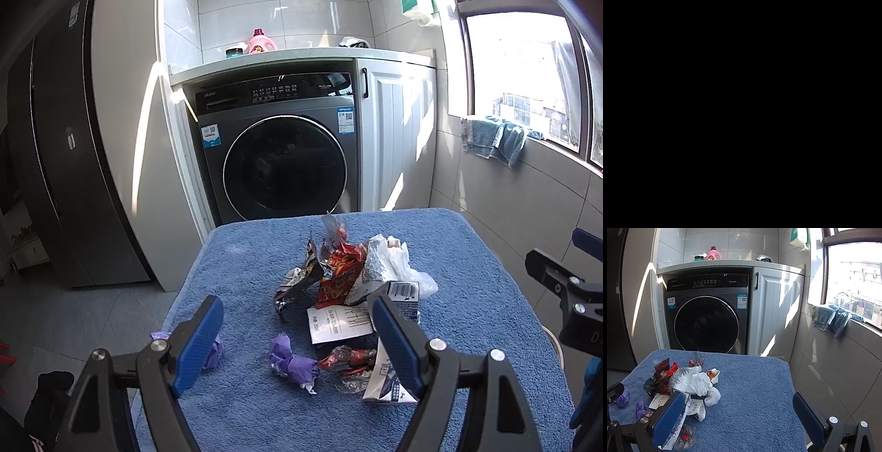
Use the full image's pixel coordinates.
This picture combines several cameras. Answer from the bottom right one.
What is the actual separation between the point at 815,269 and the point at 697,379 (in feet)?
3.362

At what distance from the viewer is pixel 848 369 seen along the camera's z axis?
0.471 metres

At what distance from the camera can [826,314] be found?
64.5 centimetres

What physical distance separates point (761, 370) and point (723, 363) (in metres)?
0.138

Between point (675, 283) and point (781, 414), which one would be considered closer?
point (781, 414)

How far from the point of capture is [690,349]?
3.071 ft

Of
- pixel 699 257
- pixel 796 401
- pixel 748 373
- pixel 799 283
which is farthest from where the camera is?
pixel 699 257

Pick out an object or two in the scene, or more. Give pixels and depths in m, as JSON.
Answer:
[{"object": "white bag", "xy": [701, 384], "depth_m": 0.261}]

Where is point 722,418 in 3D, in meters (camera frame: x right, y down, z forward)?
(-0.050, 0.174, 0.249)

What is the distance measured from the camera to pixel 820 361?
71.3 centimetres

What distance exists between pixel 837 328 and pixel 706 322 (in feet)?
2.688

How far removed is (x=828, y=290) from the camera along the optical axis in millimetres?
792

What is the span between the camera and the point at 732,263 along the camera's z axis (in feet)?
2.536

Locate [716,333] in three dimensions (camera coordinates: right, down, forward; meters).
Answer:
(-0.195, -0.046, 0.910)

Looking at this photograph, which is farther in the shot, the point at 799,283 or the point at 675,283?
the point at 799,283

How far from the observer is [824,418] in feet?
0.199

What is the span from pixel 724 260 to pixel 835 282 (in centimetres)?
79.9

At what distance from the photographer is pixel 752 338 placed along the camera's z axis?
101.4cm
